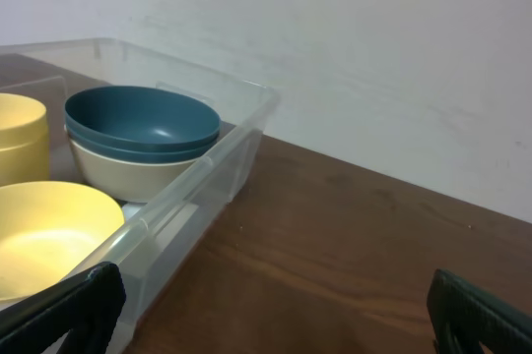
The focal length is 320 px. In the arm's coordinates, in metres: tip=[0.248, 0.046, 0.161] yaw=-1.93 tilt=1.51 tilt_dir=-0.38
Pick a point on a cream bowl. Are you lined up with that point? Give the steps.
Cream bowl: pixel (127, 172)
Where the gripper would land if it went straight down: below the picture
Gap right in the picture ≈ -0.126 m
Gap up in the picture ≈ 0.210 m
Picture right, in the arm's axes = (cos(yaw), sin(yaw)) = (cos(-1.93), sin(-1.93)) = (-0.352, -0.936)
Picture up, in the arm's axes = (-sin(yaw), cos(yaw)) = (0.936, -0.352)
Move = gap right × picture right + gap up × picture up = -0.126 × (-0.352, -0.936) + 0.210 × (0.936, -0.352) = (0.241, 0.044) m
Target = tip + move = (0.248, 0.046) + (0.241, 0.044) = (0.489, 0.090) m
Distance to move = √(0.241² + 0.044²) = 0.245 m
Lined up (within 0.02 m)? 0.245 ≥ 0.02, so no
